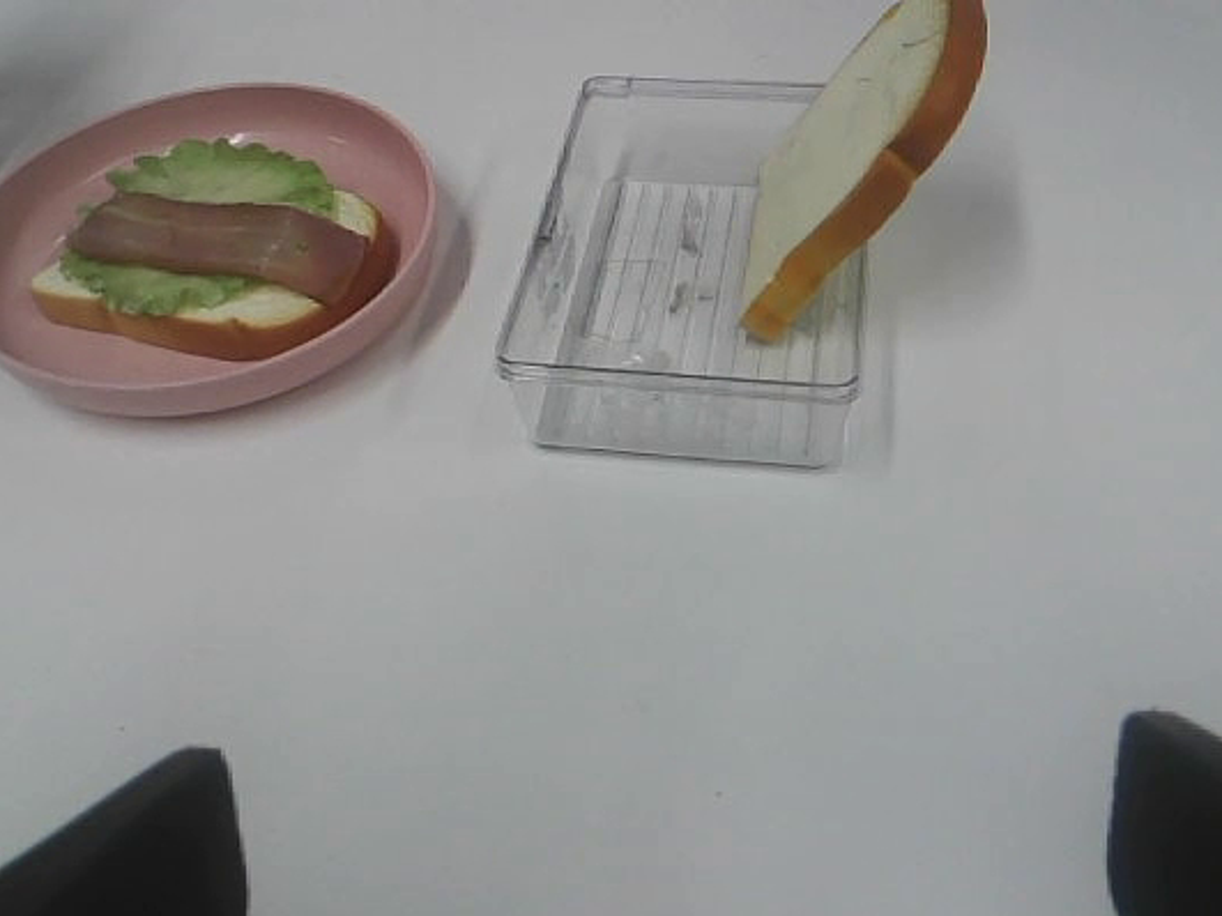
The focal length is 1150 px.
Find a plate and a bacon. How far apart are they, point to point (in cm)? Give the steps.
Plate: at (109, 373), depth ≈ 47.7 cm
Bacon: at (277, 242), depth ≈ 47.1 cm
Difference across the image ≈ 8.8 cm
Depth difference = 47.7 − 47.1 = 0.6 cm
Straight-line distance = √(difference across the image² + depth difference²) = √(8.8² + 0.6²) = 8.8 cm
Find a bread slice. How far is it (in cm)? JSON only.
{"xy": [845, 166], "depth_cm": 43.0}
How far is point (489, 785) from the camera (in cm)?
36.3
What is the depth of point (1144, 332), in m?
0.472
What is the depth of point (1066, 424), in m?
0.443
